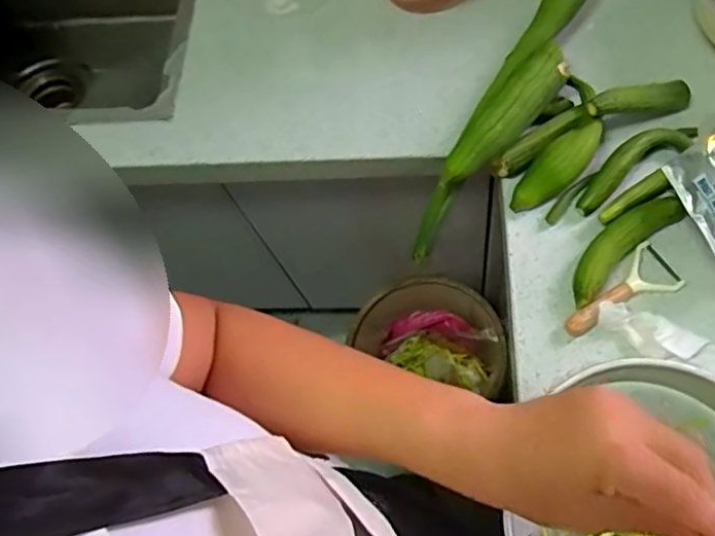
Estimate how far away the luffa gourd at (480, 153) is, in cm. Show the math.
Edges: (562, 55), (415, 241)
Physical span ~ 27.2 cm
Apparent span = sqrt((562 - 415)**2 + (241 - 55)**2) = 237 px
Focal length ~ 610 px
Distance = focal length * physical span / apparent span = 610 * 27.2 / 237 = 70.0 cm
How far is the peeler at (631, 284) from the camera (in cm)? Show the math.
Edges: (571, 336), (660, 253)
Physical span ~ 12.9 cm
Apparent span = sqrt((660 - 571)**2 + (336 - 253)**2) = 122 px
Distance = focal length * physical span / apparent span = 610 * 12.9 / 122 = 64.5 cm
